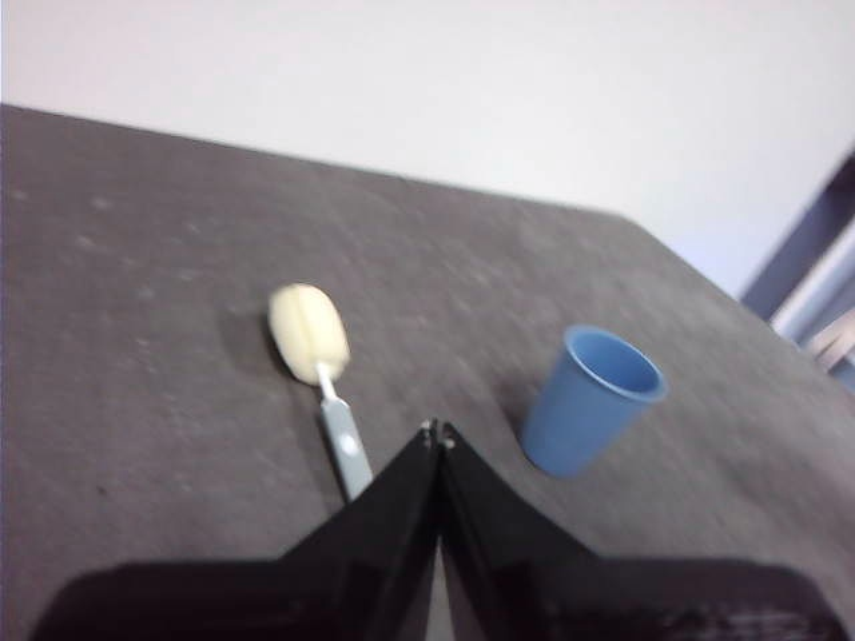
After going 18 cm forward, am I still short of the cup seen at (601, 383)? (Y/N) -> Y
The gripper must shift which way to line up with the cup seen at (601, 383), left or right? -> right
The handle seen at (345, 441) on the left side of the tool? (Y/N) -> Y
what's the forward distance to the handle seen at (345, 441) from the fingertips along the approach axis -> about 24.4 cm
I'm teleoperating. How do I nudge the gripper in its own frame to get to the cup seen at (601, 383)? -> 11.8 cm right / 12.4 cm down / 27.9 cm forward
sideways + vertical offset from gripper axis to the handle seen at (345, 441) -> 6.3 cm left / 15.0 cm down
